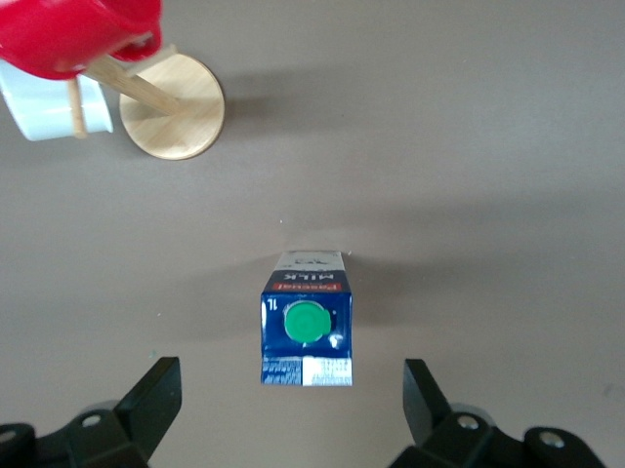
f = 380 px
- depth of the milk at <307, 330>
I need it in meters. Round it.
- The milk at <307, 330> sits about 0.29 meters away.
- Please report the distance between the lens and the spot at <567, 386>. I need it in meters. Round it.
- Close to 0.52 meters.
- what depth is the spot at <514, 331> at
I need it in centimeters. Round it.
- Depth: 51 centimeters.
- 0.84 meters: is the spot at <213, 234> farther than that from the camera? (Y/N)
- N
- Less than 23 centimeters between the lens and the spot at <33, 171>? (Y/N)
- N
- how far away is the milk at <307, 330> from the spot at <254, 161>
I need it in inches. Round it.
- Estimated: 10 inches.
